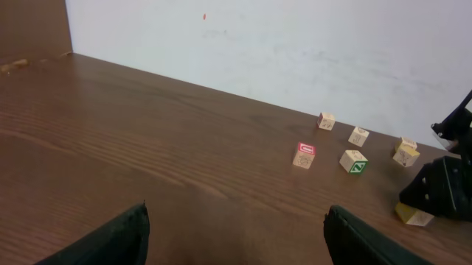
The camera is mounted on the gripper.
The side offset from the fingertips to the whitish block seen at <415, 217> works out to 25.7 cm to the right.
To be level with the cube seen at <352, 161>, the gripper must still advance 28.4 cm.
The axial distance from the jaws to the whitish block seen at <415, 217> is 18.3 cm.
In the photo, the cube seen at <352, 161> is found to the right of the gripper.
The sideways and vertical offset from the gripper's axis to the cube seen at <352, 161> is 20.2 cm to the right and 15.8 cm down.
